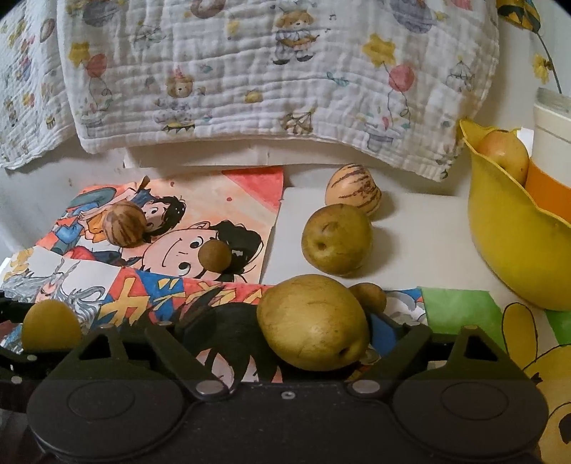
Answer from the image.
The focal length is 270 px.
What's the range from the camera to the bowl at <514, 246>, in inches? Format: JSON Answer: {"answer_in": 5.5}
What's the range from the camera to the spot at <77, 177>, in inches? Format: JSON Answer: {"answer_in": 13.9}
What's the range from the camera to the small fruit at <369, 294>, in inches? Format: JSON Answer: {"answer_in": 6.3}
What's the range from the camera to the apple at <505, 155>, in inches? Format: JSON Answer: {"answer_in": 6.1}
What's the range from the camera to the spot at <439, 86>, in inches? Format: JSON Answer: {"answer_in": 7.0}
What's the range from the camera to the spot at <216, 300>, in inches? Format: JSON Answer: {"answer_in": 7.7}
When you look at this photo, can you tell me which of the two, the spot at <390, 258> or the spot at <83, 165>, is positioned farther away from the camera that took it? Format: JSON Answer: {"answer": "spot at <83, 165>"}
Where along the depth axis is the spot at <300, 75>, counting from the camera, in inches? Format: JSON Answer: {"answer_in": 8.1}
